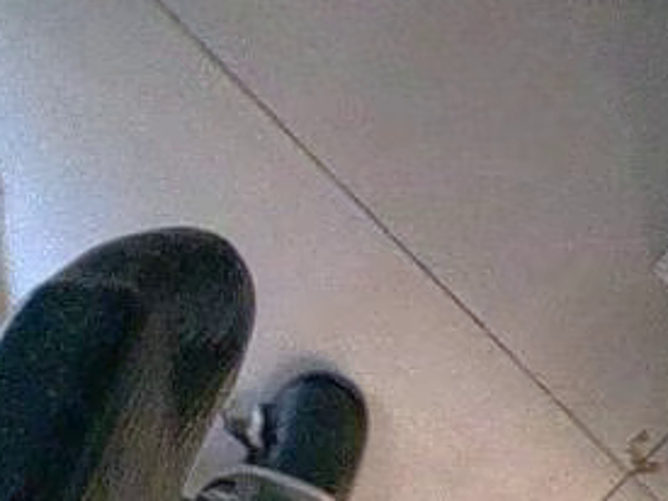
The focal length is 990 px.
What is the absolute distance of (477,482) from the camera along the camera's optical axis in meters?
0.661

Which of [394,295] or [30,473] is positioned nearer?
[30,473]

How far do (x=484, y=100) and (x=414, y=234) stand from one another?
0.098m

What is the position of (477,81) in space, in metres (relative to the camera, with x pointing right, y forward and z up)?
(0.093, 0.625, 0.109)

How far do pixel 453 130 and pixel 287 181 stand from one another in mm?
111

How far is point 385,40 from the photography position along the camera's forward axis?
62.4 centimetres

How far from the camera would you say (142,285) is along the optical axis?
0.079 m

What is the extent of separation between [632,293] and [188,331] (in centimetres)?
58.6

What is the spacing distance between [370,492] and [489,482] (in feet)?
0.261

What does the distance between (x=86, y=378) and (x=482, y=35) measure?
585 mm

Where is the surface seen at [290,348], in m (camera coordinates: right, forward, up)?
(-0.027, 0.649, -0.063)

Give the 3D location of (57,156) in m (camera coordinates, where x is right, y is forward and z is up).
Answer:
(-0.174, 0.634, 0.060)

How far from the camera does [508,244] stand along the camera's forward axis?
2.091 feet

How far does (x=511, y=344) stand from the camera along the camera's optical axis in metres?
0.645

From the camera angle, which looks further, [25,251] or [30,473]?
[25,251]

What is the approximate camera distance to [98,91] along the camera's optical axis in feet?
2.062

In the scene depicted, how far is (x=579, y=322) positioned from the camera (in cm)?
63.9

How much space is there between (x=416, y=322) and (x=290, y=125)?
152mm

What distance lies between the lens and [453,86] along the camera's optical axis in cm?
62.7

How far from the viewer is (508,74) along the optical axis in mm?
624
